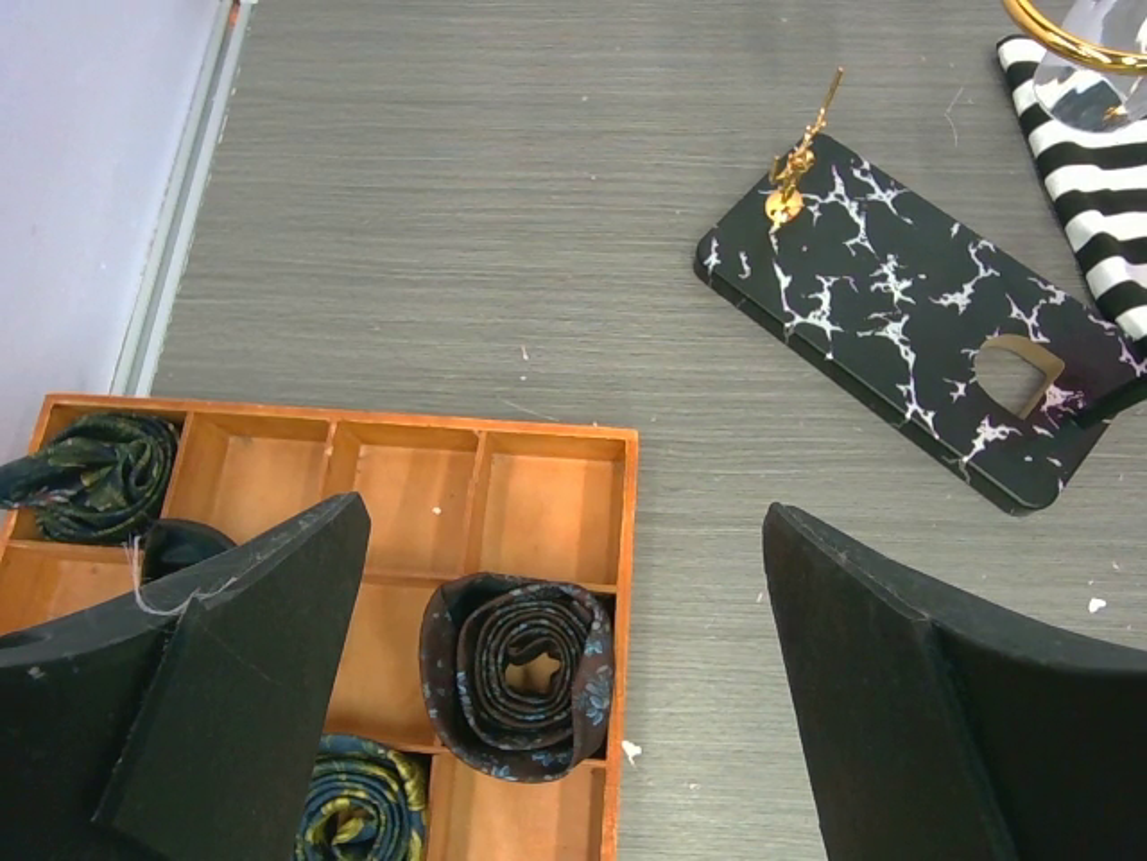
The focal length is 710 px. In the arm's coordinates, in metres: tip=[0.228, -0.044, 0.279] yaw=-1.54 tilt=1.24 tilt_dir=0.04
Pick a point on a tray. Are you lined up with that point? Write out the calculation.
Tray: pixel (468, 494)
Going straight down, the gripper lands at: (579, 617)
Offset right in the picture ≈ -0.061 m
Offset up in the picture ≈ 0.068 m
Picture right, in the arm's axes = (cos(yaw), sin(yaw)) = (cos(-1.54), sin(-1.54)) = (0.031, -1.000)
Picture up, in the arm's axes = (-sin(yaw), cos(yaw)) = (1.000, 0.031)
Move = offset right * picture right + offset up * picture up = -0.061 * (0.031, -1.000) + 0.068 * (1.000, 0.031) = (0.066, 0.063) m
New position = tip + move = (0.228, -0.044) + (0.066, 0.063) = (0.294, 0.019) m
Distance to move = sqrt(0.066^2 + 0.063^2) = 0.091 m
Lined up (within 0.02 m)? 0.091 >= 0.02, so no
